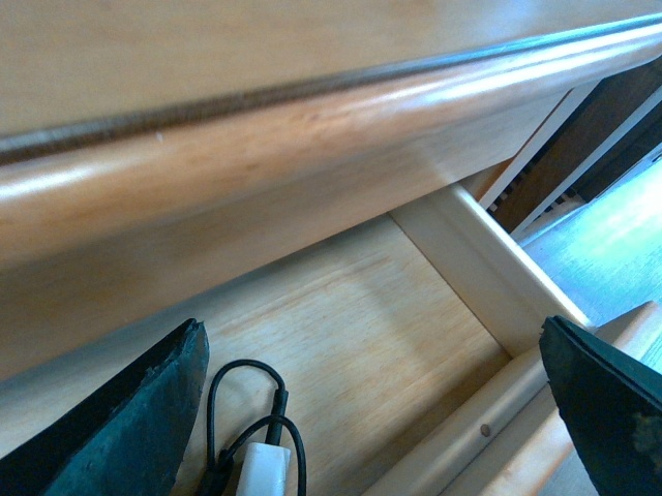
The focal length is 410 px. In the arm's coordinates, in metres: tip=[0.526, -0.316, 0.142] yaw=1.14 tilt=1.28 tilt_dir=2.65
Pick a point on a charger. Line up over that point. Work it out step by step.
Charger: at (261, 470)
Where the gripper would land: (282, 481)
Gap right in the image: about -0.012 m
Gap up in the image: about 0.004 m
Image right, in the arm's axes = (cos(yaw), sin(yaw)) = (cos(1.14), sin(1.14)) = (0.418, 0.909)
Image up, in the arm's axes = (-sin(yaw), cos(yaw)) = (-0.909, 0.418)
Move = gap right * image right + gap up * image up = -0.012 * (0.418, 0.909) + 0.004 * (-0.909, 0.418) = (-0.009, -0.009) m
Target = tip + move = (0.526, -0.316) + (-0.009, -0.009) = (0.517, -0.325) m
Length of the move = sqrt((-0.009)^2 + (-0.009)^2) = 0.013 m
Lined up to begin with (within 0.02 m)? 0.013 < 0.02, so yes
